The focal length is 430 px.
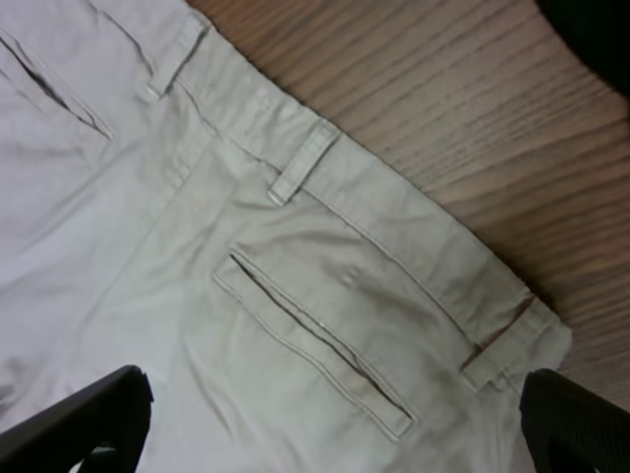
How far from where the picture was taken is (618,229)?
19.7 cm

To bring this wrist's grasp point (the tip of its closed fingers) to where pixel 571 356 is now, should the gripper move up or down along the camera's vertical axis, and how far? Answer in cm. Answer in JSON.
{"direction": "down", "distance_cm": 2.7}

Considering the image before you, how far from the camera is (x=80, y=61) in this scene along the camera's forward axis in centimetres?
28.9

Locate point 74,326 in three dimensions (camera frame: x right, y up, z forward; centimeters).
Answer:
(-17.7, -6.6, 32.0)

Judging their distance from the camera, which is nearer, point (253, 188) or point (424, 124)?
point (424, 124)

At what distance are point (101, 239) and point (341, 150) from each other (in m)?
0.18

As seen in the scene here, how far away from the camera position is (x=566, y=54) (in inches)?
7.70

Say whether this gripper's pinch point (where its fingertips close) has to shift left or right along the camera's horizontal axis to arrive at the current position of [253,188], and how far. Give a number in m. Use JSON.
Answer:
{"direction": "left", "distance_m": 0.041}

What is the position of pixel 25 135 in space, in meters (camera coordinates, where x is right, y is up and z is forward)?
(-0.207, 0.072, 0.312)

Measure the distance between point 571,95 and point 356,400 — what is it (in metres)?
0.20

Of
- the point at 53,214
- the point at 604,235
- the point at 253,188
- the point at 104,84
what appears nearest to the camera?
the point at 604,235

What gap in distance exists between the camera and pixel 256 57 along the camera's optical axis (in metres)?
0.25

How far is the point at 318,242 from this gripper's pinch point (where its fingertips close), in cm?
15.7

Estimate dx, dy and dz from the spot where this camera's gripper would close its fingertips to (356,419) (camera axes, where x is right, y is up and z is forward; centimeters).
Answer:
(2.1, -7.5, 16.0)

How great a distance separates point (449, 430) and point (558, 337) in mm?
80

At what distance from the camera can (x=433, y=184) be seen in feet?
0.73

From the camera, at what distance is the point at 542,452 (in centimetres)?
8.4

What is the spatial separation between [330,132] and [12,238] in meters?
0.26

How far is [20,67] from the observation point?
30.6 cm

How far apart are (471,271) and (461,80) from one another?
0.324 ft

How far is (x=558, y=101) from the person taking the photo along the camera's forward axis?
7.85 inches

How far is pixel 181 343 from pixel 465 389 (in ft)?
0.60

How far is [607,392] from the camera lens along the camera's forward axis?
20.8 centimetres

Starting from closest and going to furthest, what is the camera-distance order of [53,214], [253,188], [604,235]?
[604,235], [253,188], [53,214]

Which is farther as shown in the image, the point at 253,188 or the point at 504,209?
the point at 253,188

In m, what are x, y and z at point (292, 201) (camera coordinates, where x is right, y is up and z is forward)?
(-0.013, 0.020, 0.251)
